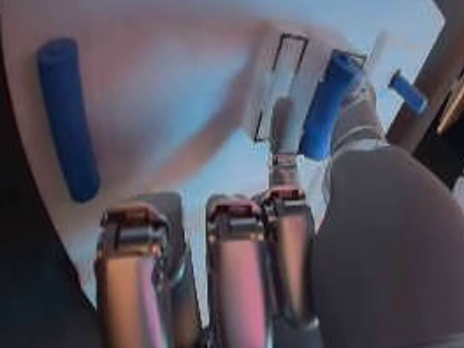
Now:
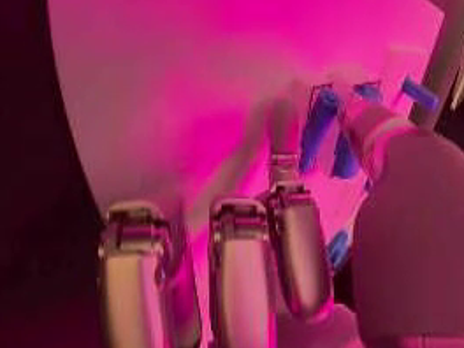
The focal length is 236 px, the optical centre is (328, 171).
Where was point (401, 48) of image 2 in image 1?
[399, 38]
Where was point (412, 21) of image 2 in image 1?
[412, 14]
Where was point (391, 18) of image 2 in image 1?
[391, 0]
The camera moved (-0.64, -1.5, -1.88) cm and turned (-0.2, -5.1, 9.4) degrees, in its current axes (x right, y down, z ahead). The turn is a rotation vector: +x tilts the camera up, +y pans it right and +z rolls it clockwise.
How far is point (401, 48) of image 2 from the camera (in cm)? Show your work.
Same point in image 1: (399, 38)
Lens distortion: too large to triangulate
Depth by eye ≈ 22.5 cm
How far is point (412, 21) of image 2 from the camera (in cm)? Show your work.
Same point in image 1: (412, 14)
Lens distortion: too large to triangulate
Depth by eye ≈ 22.0 cm
